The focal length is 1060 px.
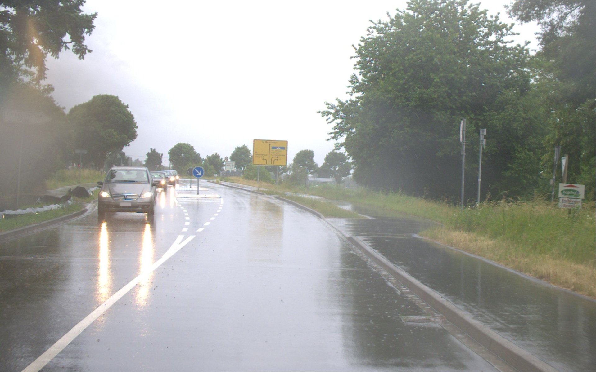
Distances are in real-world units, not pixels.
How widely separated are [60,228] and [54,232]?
60.0 inches

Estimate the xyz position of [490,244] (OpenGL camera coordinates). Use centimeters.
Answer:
(397, -126, -2171)

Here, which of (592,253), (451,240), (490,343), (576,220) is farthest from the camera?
(451,240)

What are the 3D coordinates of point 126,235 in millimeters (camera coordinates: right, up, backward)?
(-5461, -1688, -34172)

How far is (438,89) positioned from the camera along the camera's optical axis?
64.0 meters

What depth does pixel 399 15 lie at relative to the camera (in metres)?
69.7

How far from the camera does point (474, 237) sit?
2355 cm

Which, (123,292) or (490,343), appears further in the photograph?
(123,292)

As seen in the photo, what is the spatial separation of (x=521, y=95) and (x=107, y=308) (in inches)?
2201

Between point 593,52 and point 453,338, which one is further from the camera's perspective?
point 593,52

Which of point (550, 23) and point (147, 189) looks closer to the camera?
point (147, 189)

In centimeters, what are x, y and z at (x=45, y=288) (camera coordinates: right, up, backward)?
(-673, -283, -2861)

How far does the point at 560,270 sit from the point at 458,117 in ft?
167

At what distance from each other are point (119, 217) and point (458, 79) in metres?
37.2

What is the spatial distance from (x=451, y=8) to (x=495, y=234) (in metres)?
45.9

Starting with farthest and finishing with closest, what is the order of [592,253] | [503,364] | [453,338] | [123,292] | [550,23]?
[550,23] → [592,253] → [123,292] → [453,338] → [503,364]

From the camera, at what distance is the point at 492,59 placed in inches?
2655

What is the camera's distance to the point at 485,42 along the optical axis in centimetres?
6922

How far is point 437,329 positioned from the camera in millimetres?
11182

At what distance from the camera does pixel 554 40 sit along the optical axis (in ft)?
138

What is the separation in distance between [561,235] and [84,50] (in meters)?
22.8

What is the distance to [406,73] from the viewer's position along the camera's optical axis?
231 feet

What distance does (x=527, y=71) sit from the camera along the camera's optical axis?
67.1 metres
